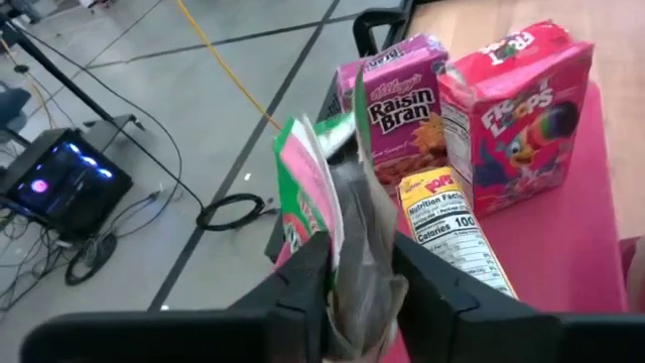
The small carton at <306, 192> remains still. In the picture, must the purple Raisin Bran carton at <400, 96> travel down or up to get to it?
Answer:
down
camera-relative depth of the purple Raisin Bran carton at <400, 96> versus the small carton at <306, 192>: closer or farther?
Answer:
farther
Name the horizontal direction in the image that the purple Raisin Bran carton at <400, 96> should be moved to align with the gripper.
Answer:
left
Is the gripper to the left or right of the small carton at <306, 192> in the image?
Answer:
right
